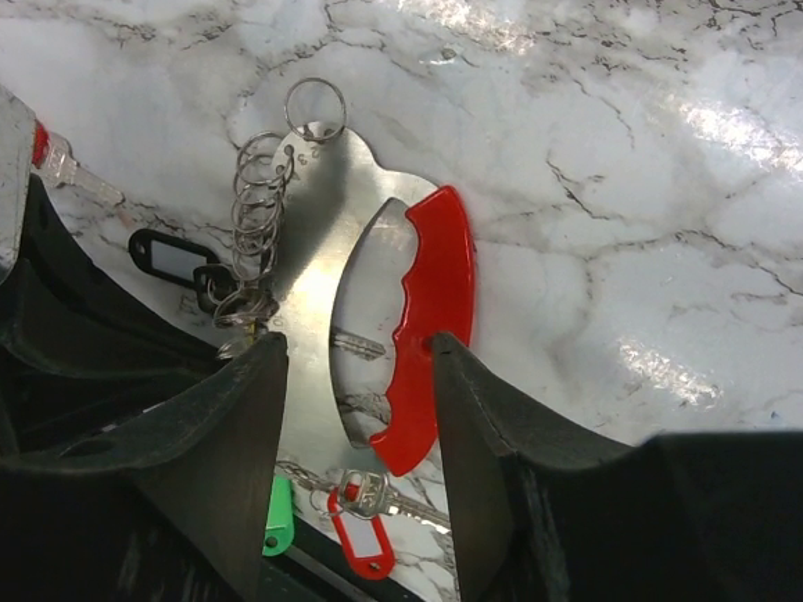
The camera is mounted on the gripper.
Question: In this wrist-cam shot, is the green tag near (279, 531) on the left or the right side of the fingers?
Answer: left

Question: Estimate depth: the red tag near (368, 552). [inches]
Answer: 9.9

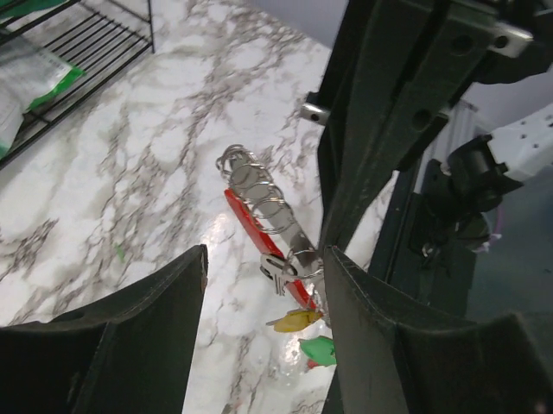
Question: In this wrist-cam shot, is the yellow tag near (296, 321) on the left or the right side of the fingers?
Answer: right

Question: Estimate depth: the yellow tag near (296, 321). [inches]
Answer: 8.9

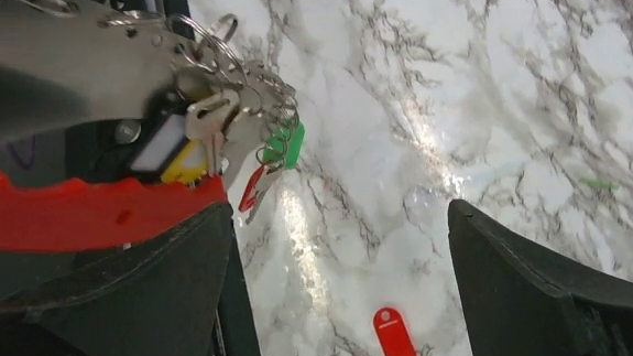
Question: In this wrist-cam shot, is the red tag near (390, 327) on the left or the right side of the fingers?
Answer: right

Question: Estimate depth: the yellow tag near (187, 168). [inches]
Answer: 7.0

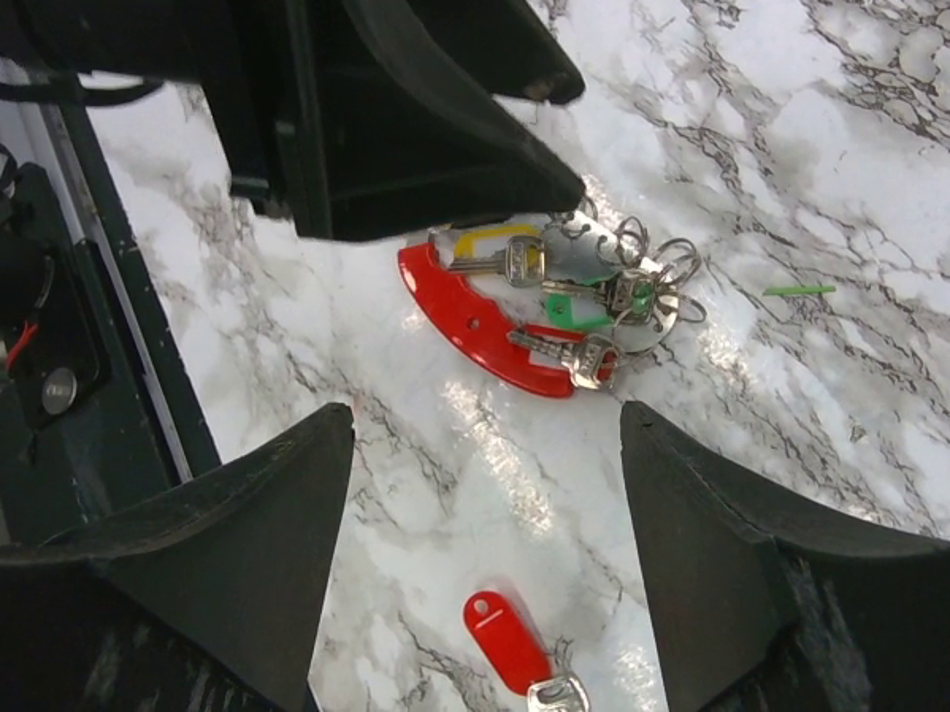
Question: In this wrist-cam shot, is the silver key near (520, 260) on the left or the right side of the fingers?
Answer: right

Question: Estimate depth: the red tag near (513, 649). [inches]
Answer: 10.4

